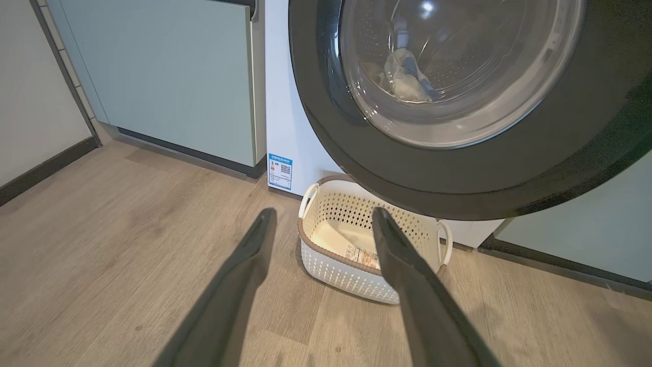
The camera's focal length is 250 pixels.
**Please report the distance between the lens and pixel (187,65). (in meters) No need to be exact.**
0.55

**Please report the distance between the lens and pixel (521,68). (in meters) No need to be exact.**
0.38

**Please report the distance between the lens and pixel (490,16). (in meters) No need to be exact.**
0.36

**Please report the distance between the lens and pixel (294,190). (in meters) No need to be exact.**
0.71

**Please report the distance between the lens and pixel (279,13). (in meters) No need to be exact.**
0.43

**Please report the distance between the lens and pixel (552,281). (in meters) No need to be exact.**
0.63

